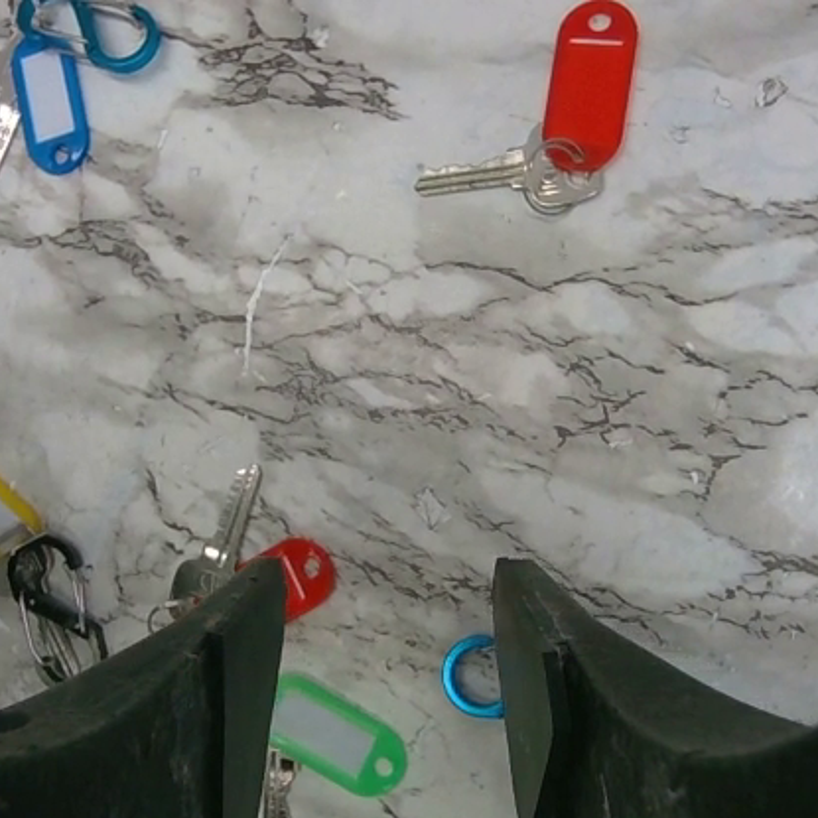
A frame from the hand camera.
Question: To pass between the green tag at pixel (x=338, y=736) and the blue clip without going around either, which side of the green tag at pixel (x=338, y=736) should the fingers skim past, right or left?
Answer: Right.

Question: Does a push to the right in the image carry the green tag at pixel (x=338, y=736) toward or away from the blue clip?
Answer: Toward.

